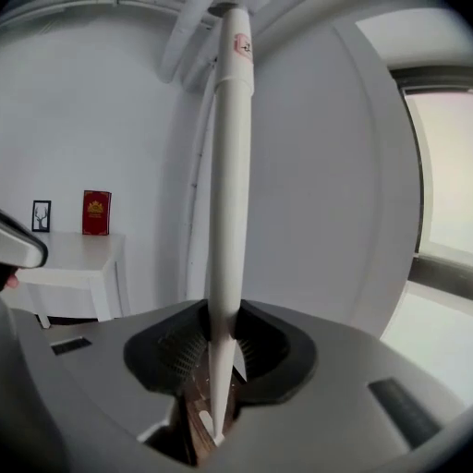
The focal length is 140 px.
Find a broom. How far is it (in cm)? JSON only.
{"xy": [229, 185], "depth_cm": 7.4}
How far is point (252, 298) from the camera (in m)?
0.60
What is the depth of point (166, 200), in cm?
91.4
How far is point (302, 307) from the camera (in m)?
0.39
